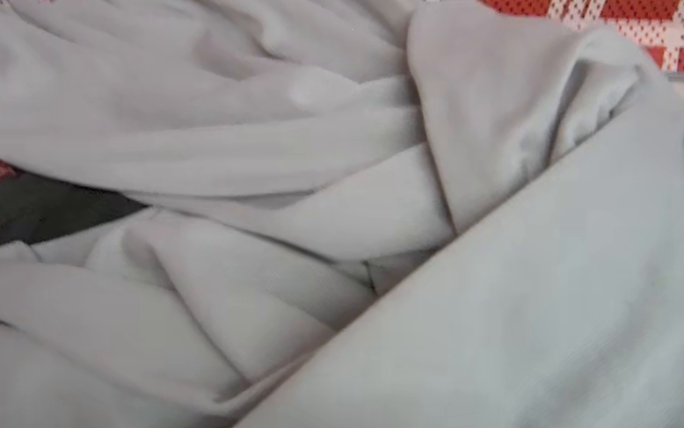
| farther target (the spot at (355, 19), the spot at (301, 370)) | the spot at (355, 19) |
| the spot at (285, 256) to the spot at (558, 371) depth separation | 3 cm |
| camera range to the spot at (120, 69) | 25 cm |
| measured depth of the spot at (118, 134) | 22 cm |
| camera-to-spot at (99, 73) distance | 25 cm |
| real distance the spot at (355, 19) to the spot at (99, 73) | 12 cm |
